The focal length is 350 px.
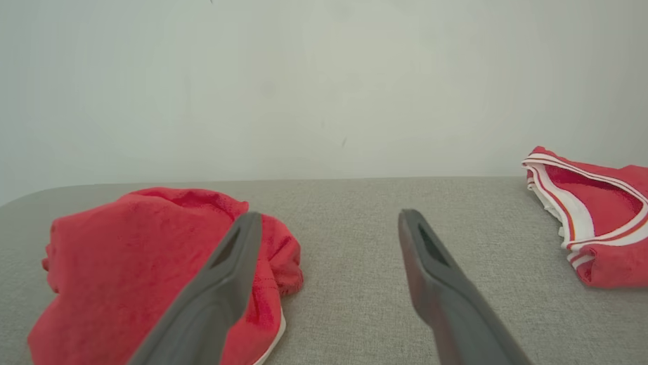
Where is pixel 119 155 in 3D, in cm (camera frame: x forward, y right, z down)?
(72.5, -42.0, -5.5)

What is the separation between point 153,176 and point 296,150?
1.059 ft

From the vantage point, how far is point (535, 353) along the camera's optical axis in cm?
19.0

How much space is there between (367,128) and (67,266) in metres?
0.477

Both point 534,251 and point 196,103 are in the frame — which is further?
point 196,103

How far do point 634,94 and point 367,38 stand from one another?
0.398 m

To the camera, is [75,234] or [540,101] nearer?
[75,234]

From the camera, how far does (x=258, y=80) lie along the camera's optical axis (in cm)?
59.4

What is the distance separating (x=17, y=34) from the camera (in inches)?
26.56

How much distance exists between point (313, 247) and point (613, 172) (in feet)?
0.987

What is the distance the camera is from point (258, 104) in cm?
61.0

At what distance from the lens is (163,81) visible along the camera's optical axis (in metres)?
0.636

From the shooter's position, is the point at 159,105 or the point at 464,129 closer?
the point at 464,129

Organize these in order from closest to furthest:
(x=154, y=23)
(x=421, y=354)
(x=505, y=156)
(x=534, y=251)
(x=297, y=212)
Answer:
(x=421, y=354) < (x=534, y=251) < (x=297, y=212) < (x=505, y=156) < (x=154, y=23)

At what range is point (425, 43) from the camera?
1.678 feet

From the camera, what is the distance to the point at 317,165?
0.629 meters

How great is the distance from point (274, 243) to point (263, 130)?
0.414 meters

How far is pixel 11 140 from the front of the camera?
783mm

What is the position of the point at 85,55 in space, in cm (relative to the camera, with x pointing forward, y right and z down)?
(65.5, -43.7, -23.1)

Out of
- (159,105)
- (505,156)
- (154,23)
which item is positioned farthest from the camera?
(159,105)

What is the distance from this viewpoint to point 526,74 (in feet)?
1.618

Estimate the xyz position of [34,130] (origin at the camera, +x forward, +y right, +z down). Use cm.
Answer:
(75.4, -62.0, -11.1)

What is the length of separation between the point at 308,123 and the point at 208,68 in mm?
193
